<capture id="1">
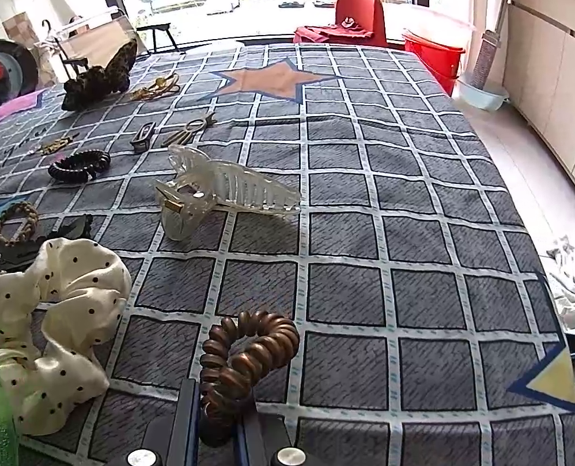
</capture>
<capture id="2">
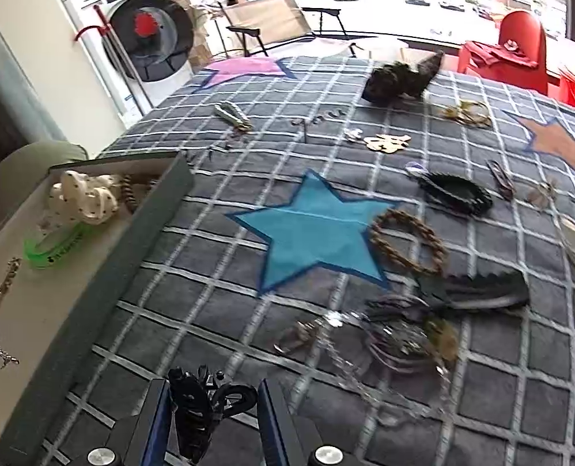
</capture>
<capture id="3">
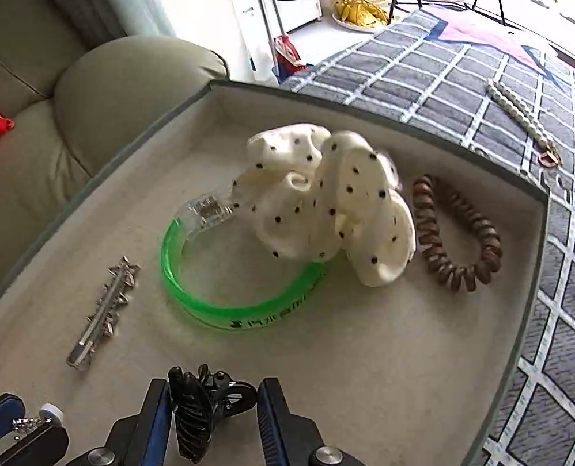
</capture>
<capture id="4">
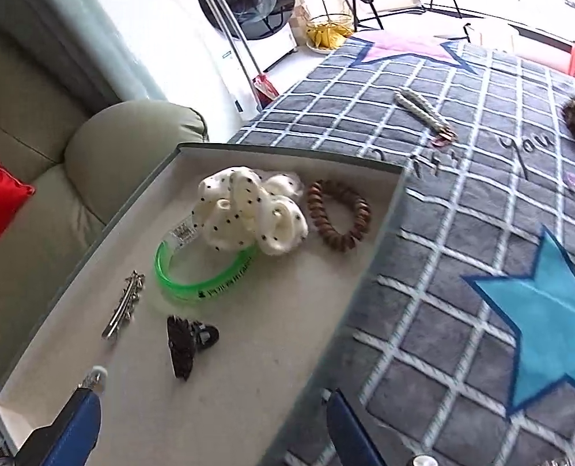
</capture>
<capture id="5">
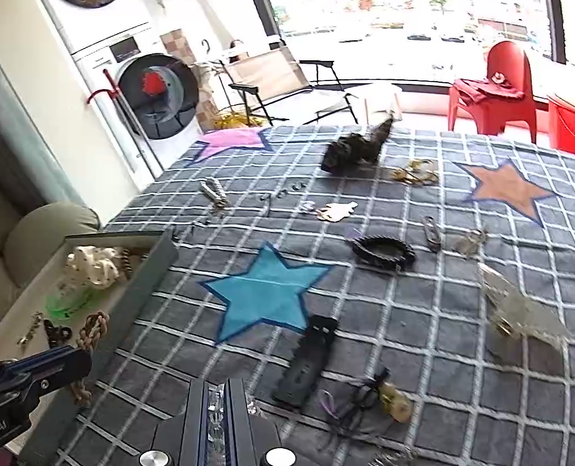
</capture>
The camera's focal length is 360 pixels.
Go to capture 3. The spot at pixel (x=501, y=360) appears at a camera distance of 12.6 cm.
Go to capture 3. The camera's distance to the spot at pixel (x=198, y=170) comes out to 20.4 cm.
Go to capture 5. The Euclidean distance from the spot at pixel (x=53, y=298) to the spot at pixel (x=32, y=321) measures 4.5 cm.
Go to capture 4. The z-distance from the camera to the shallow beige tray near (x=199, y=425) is 17.4 cm.
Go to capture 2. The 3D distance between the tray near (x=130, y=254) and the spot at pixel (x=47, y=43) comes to 108.1 cm.
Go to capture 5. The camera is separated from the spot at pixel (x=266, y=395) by 24.6 cm.
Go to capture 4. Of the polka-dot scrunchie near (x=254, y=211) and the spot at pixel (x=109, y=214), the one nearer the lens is the polka-dot scrunchie near (x=254, y=211).
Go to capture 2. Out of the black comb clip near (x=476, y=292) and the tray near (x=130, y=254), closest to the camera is the black comb clip.
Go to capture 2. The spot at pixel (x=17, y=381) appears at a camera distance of 19.5 cm.
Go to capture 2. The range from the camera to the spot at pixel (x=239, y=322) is 21.5 cm.
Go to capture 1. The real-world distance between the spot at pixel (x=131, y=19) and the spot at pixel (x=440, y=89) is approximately 179.6 cm.
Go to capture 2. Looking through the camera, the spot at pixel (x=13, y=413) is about 14.2 cm away.
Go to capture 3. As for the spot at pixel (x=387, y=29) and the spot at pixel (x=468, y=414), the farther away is the spot at pixel (x=387, y=29).
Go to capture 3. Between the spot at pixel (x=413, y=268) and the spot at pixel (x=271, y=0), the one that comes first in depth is the spot at pixel (x=413, y=268).
